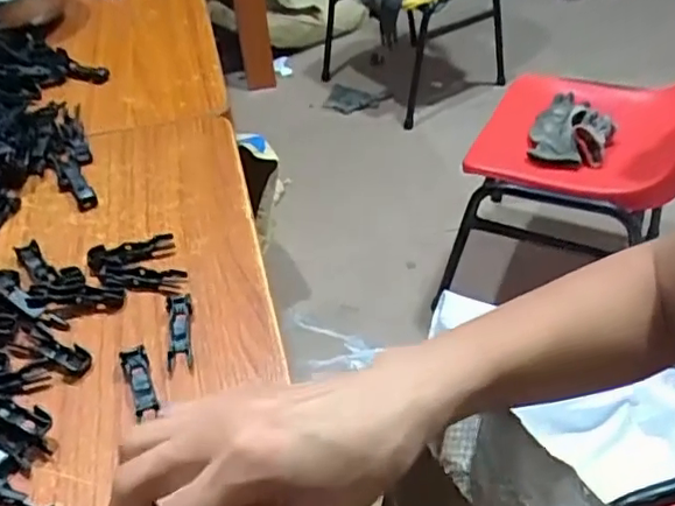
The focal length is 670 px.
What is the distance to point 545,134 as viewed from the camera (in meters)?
1.12

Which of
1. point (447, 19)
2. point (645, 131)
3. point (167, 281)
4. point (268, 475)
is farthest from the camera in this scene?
point (447, 19)

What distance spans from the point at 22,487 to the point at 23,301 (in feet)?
0.39

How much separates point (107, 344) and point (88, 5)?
574 mm

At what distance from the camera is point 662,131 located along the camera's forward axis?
1102 millimetres

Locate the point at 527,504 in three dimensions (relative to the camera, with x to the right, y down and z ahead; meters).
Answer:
(0.097, 0.128, 0.335)

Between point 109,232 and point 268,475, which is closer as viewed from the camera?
point 268,475

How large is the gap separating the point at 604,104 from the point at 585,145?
146 mm

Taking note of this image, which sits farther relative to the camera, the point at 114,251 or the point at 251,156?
the point at 251,156

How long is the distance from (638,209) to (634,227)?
0.106ft

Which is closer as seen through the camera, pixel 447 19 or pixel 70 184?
pixel 70 184

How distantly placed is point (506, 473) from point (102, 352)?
0.767 feet

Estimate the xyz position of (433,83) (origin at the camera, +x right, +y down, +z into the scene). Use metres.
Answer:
(0.292, -0.518, 2.027)

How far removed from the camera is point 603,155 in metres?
1.08

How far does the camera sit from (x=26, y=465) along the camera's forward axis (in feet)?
1.10

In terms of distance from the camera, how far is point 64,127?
0.56 m

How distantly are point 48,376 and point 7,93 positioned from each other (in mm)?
331

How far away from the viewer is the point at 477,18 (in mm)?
1997

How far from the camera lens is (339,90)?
2.01 m

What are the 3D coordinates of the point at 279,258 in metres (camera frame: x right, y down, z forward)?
(-0.111, 0.010, 1.276)

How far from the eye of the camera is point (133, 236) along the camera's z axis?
0.46 meters

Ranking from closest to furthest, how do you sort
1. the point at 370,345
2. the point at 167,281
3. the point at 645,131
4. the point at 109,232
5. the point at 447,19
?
1. the point at 167,281
2. the point at 109,232
3. the point at 370,345
4. the point at 645,131
5. the point at 447,19

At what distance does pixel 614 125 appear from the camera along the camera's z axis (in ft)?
3.65
